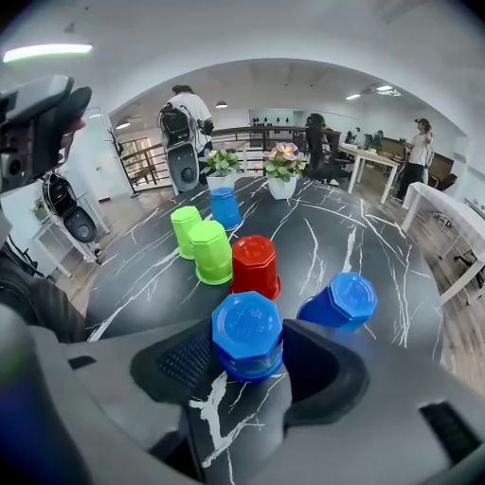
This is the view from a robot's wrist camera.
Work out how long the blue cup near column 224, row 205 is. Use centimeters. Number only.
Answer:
8.8
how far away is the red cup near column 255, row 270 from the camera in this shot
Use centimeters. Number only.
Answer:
14.3
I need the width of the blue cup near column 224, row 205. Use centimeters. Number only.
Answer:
5.2
